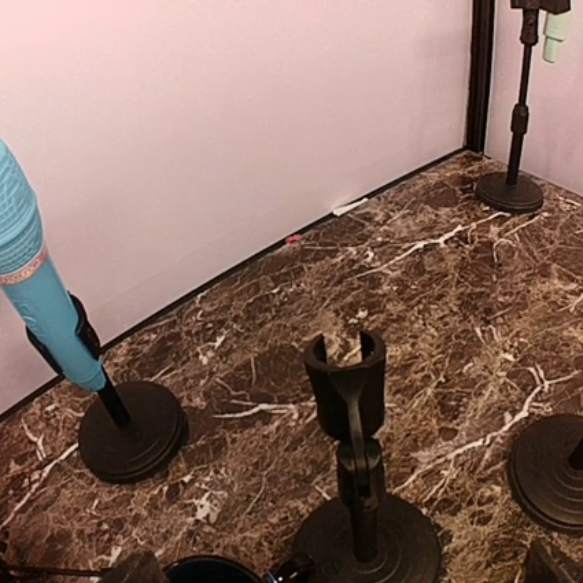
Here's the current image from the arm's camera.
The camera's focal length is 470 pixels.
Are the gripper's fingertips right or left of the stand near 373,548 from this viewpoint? Left
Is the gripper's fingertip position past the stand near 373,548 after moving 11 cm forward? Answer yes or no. No
